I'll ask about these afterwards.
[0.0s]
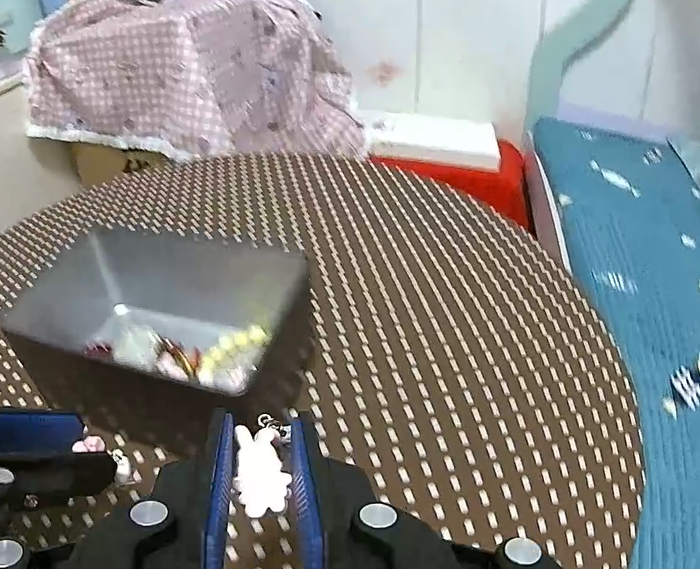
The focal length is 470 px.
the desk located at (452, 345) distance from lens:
284 millimetres
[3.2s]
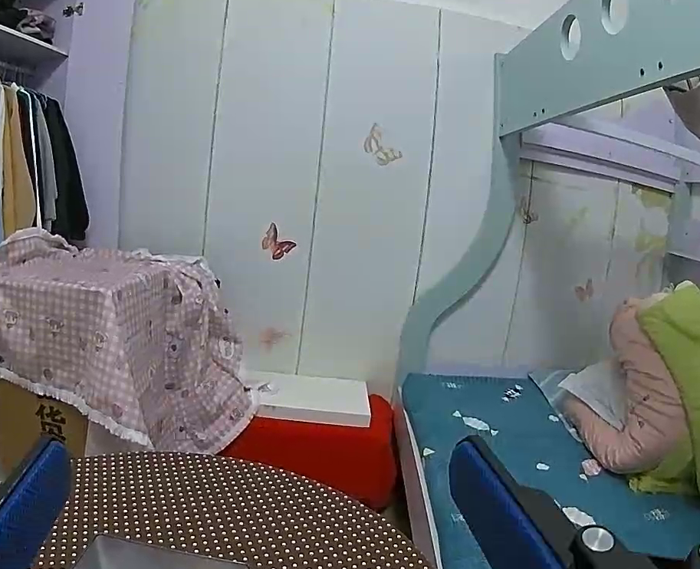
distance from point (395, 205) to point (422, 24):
708 millimetres
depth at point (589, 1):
864 millimetres
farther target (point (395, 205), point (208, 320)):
Point (395, 205)
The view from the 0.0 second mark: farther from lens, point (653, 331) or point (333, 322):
Point (653, 331)
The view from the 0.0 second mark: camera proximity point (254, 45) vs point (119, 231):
Point (119, 231)
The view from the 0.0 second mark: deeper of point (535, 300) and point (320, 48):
Point (320, 48)
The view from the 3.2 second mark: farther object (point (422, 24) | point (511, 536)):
Point (422, 24)
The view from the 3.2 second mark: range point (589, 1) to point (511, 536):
1190 millimetres
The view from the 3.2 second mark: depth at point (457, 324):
1761 millimetres
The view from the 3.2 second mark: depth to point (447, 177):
1674 millimetres
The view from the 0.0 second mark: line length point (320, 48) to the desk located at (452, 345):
1181 millimetres
